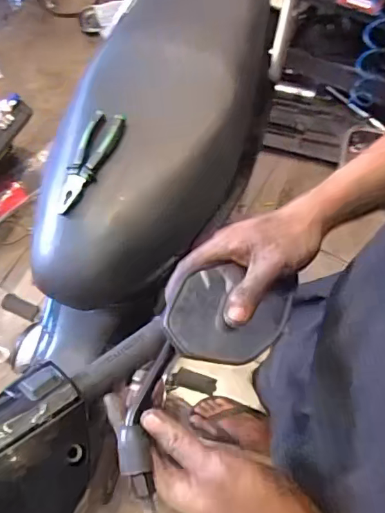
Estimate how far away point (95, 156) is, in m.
0.703
